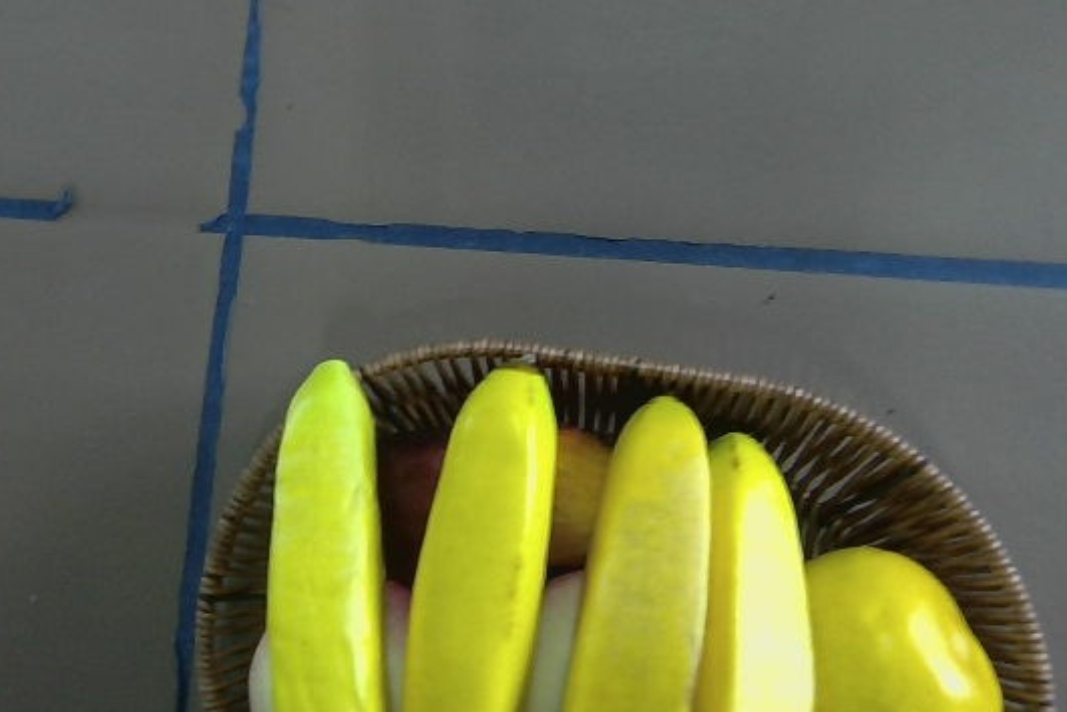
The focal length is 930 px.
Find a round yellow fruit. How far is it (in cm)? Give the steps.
Pixel: (897, 652)
Edge pixels: (812, 632), (971, 632)
Size in pixels = 971 - 812 = 159 px
Physical size ≈ 5.5 cm
Distance from the camera = focal length × physical size / size in pixels = 930 × 5.5 / 159 = 32.2 cm
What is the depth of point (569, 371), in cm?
35.5
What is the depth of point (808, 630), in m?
0.300
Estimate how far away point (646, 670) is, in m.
0.280
